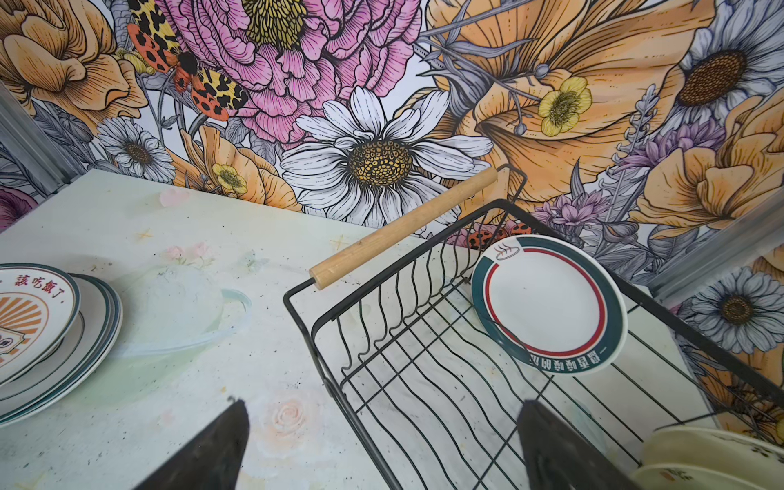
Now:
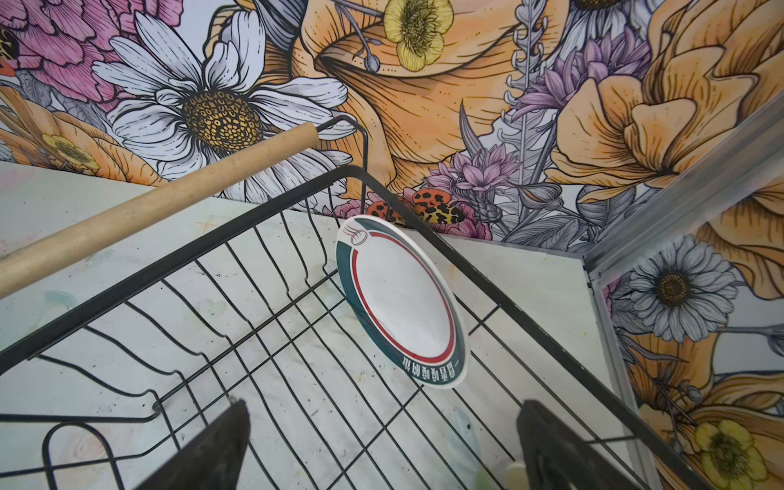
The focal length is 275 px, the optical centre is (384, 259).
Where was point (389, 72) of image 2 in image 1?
[530, 136]
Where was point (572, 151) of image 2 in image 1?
[654, 198]
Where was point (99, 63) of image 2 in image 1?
[304, 116]
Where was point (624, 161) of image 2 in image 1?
[693, 207]
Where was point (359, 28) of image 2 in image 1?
[520, 106]
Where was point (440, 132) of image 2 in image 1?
[554, 179]
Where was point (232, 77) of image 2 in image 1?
[406, 132]
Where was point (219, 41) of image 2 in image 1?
[410, 108]
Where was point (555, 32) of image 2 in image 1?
[660, 117]
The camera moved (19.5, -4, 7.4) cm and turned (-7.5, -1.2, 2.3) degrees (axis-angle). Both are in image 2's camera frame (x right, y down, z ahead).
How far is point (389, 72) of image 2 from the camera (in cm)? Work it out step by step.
Same point in image 1: (530, 136)
Lens distortion: small, but non-square pixels can throw off triangulation
Depth ≈ 27.2 cm
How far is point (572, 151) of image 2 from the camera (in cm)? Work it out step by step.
Same point in image 1: (654, 198)
Lens distortion: small
Corrected for the turn = (654, 198) rotated by (7.5, 1.2, -2.3) degrees = (674, 145)
Shift in x = 674 - 572 = 102 px
Pixels from centre = 674 - 384 = 290 px
Depth = (focal length · move right - pixels from centre · move ahead) / shift = (275 · 19.5 - 290 · 7.4) / 102 = (5362.5 - 2146) / 102 = 3216.5 / 102 = 31.5 cm
